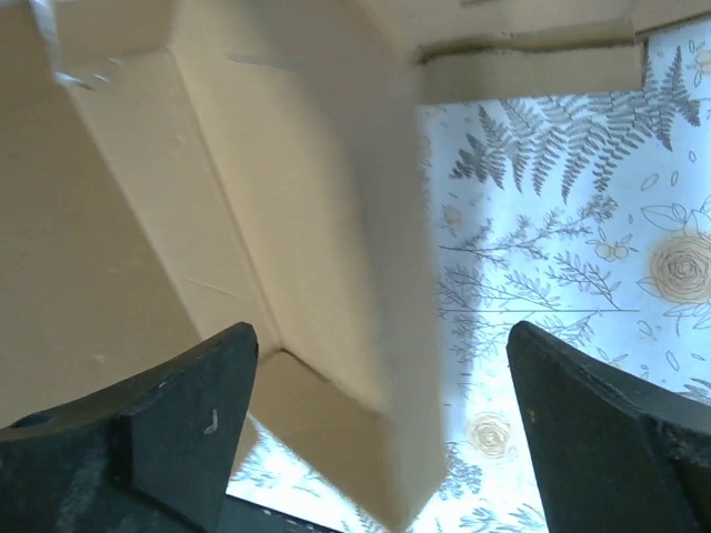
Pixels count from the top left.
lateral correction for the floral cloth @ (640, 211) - 0.160 m to the right
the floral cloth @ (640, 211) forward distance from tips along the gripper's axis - 0.139 m
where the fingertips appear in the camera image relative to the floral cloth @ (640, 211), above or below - below
